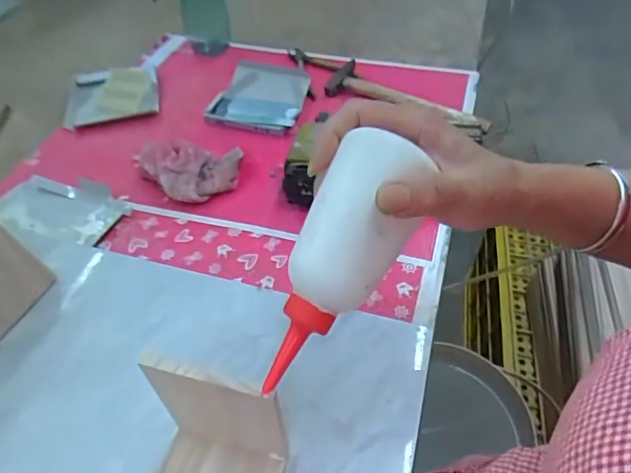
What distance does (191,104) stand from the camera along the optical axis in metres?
0.77

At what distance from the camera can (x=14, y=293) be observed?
0.45m

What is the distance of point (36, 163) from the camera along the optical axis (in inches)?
25.65

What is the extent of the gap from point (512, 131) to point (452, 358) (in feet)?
4.33

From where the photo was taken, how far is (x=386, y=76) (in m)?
0.81

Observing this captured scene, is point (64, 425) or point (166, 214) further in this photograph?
point (166, 214)

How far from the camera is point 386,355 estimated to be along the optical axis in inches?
16.61

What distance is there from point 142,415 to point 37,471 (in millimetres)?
81

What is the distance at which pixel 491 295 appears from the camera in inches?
39.40

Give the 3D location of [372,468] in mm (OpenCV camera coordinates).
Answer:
(43, 172, 353)

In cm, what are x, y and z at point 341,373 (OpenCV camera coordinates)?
(2.3, 11.8, 41.1)

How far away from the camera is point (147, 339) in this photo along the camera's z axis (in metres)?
0.43

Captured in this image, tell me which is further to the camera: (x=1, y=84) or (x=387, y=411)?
(x=1, y=84)

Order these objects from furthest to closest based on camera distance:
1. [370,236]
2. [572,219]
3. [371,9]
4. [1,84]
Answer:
[371,9] > [1,84] > [572,219] > [370,236]

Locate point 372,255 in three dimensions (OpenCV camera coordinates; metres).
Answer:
(0.030, 0.010, 0.256)

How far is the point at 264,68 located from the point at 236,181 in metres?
0.23

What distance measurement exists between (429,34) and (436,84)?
36.9 cm

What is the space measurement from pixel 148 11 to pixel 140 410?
2.822 feet

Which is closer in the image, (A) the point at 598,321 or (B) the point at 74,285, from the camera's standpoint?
(B) the point at 74,285

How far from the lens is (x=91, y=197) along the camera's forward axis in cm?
58.4

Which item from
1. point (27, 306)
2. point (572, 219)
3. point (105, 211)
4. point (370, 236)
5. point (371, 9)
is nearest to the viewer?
point (370, 236)

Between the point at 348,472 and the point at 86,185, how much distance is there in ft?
1.50

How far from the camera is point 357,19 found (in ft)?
3.34
